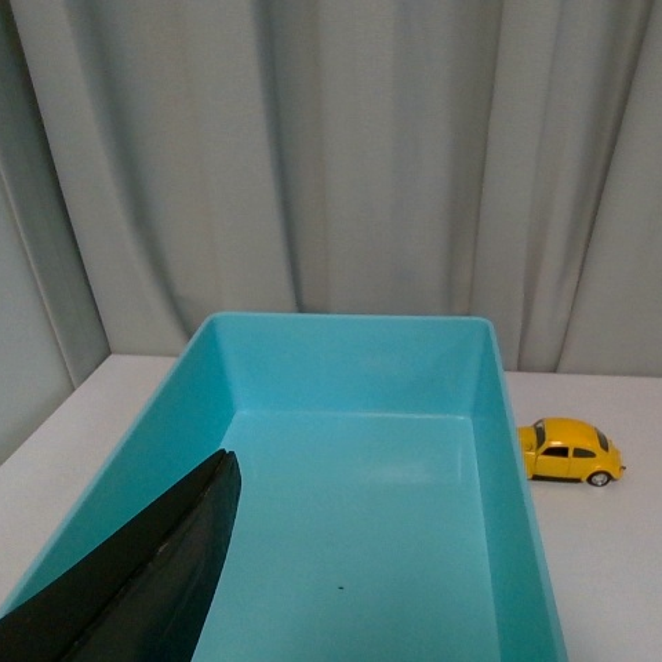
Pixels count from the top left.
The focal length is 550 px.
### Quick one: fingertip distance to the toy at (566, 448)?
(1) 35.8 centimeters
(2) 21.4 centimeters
(1)

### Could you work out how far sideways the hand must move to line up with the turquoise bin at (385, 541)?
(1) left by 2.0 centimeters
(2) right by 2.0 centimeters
(1)

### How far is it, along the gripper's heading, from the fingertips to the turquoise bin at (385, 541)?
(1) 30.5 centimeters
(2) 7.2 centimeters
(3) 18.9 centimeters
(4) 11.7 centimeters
(3)

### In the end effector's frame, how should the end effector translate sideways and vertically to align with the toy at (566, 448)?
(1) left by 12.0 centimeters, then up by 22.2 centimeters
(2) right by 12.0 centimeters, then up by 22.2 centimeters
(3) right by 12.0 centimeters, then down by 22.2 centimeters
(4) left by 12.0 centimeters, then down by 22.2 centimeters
(3)

